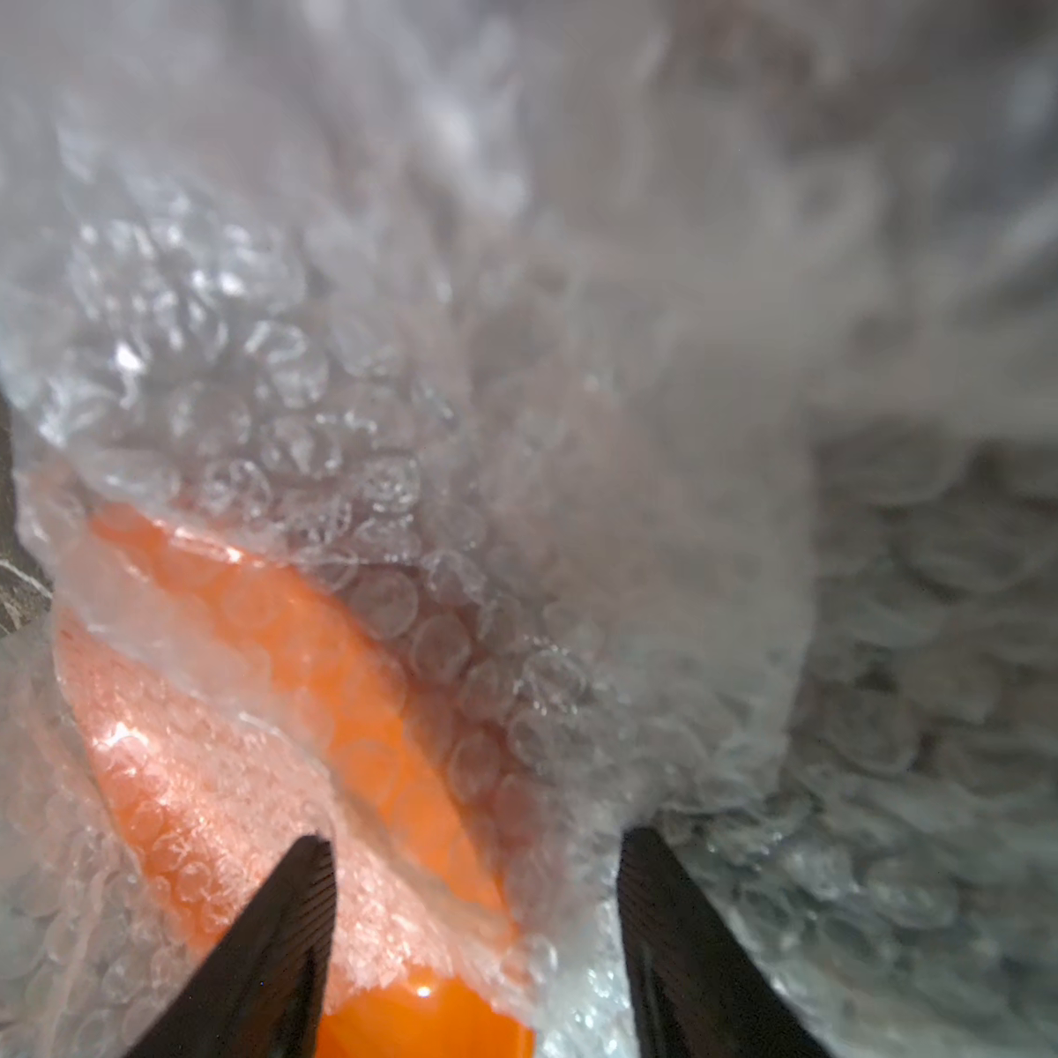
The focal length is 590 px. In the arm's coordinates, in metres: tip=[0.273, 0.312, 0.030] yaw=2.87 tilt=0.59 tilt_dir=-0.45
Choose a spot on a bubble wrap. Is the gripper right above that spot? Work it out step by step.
Bubble wrap: pixel (828, 534)
Where the gripper would land: (480, 861)
Offset right in the picture ≈ 0.036 m
Offset up in the picture ≈ 0.056 m
Picture right, in the arm's axes = (cos(yaw), sin(yaw)) = (cos(2.87), sin(2.87)) = (-0.963, 0.268)
Picture up, in the arm's axes = (-sin(yaw), cos(yaw)) = (-0.268, -0.963)
Move = offset right · picture right + offset up · picture up = 0.036 · (-0.963, 0.268) + 0.056 · (-0.268, -0.963) = (-0.050, -0.044) m
Target = tip + move = (0.273, 0.312) + (-0.050, -0.044) = (0.223, 0.268) m
Length of the move = √((-0.050)² + (-0.044)²) = 0.067 m
Lined up (within 0.02 m)? 0.067 ≥ 0.02, so no
